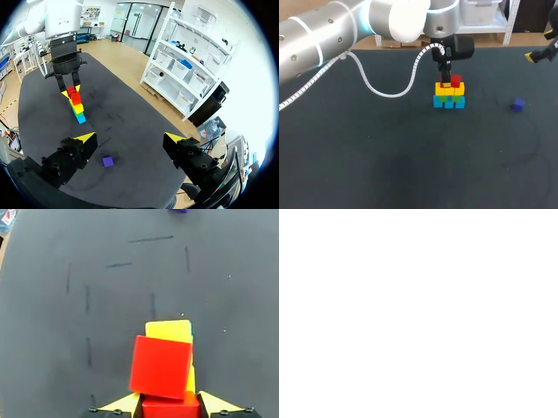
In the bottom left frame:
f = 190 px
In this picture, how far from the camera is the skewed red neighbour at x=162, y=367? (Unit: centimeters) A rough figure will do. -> 9
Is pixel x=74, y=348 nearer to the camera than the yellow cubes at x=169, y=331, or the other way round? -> yellow cubes at x=169, y=331
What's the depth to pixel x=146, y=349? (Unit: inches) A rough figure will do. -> 4
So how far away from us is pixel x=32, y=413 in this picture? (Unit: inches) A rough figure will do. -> 9
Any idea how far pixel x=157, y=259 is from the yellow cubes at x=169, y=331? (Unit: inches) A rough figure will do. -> 5
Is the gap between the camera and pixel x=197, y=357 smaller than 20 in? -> Yes
